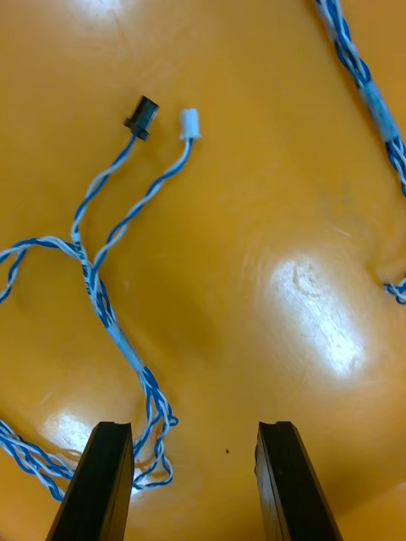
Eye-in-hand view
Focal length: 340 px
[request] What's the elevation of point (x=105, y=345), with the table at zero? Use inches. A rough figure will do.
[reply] 0 in
